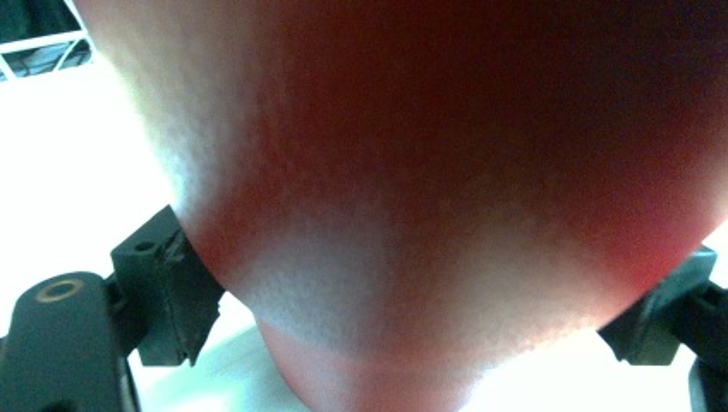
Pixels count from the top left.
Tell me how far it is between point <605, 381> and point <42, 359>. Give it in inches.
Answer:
Approximately 6in.
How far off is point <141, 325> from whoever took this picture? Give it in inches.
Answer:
It's roughly 3in from the lens.
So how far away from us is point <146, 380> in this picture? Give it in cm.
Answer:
Close to 12cm.
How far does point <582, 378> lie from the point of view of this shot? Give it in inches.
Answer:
About 5in.
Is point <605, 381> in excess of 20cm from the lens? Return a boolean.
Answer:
false
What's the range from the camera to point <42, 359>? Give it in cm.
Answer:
Roughly 5cm from the viewpoint.
